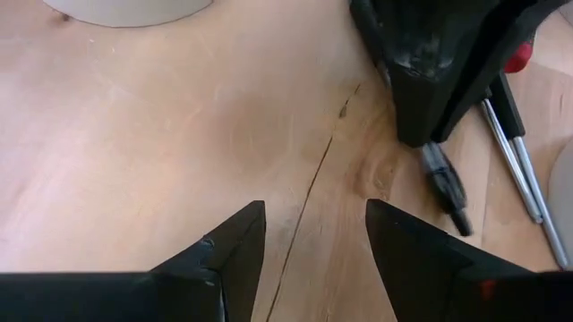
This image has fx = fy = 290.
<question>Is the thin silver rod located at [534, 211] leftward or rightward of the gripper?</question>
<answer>Right.</answer>
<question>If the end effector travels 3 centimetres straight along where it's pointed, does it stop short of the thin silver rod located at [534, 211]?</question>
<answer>No.</answer>
